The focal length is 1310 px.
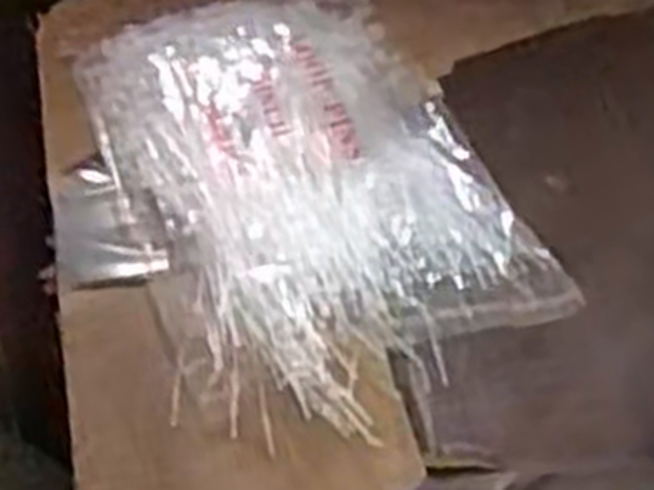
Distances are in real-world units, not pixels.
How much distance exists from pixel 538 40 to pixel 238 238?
20.4 cm

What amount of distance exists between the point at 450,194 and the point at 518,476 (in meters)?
0.12

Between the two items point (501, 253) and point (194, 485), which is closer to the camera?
point (194, 485)

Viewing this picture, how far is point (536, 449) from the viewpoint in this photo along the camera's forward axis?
45.6 centimetres

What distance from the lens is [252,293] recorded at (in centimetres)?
47.8

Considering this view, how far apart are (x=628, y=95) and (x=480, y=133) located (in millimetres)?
72

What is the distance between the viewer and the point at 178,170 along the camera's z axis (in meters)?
0.52

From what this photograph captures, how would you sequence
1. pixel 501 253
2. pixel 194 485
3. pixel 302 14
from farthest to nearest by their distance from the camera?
pixel 302 14
pixel 501 253
pixel 194 485

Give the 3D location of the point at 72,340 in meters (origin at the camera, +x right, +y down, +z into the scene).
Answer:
(-0.096, 0.036, 0.492)

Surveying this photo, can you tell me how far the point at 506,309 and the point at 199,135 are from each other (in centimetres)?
14.4

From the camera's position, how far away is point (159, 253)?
19.93 inches

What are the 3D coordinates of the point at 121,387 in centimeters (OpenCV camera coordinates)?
(-7.4, 5.2, 46.9)

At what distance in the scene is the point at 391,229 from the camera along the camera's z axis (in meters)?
0.50

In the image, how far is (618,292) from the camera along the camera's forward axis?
0.51m

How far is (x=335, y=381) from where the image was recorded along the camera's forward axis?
46.5 cm

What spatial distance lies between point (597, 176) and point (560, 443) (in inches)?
5.72

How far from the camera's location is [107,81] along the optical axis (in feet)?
1.85

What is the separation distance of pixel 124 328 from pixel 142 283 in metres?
0.02

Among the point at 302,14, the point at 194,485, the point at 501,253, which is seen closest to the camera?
the point at 194,485

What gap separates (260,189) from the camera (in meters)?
0.51

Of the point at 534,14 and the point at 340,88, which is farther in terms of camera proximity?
the point at 534,14

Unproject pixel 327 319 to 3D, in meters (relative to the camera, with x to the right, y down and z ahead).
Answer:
(0.000, 0.027, 0.476)

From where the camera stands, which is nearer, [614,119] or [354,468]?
[354,468]
